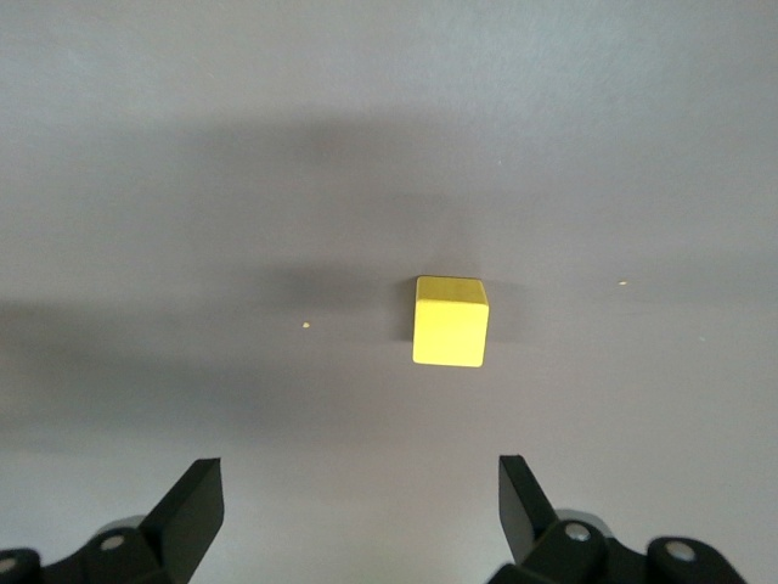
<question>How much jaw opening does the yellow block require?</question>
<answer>~4.9 centimeters.</answer>
